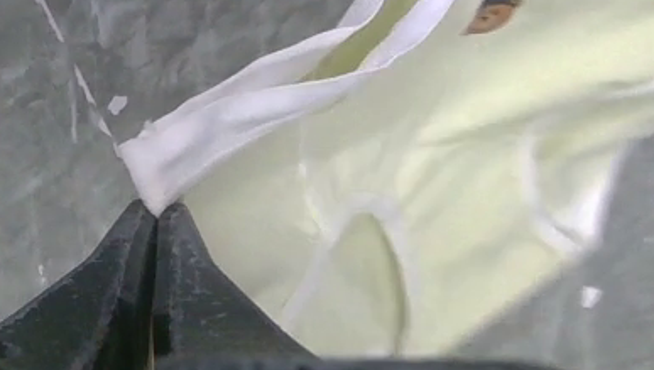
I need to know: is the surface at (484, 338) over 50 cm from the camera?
No
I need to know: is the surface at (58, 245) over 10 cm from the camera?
Yes
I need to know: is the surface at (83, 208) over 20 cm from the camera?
Yes
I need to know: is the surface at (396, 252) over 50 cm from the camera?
No
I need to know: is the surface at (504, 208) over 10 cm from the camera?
Yes
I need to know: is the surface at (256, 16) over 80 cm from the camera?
No
